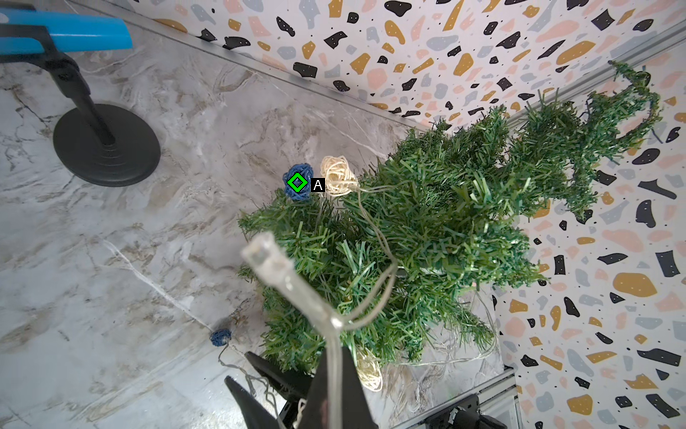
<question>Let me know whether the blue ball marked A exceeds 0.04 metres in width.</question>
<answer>No</answer>
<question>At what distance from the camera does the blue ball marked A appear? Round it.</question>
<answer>0.19 metres</answer>
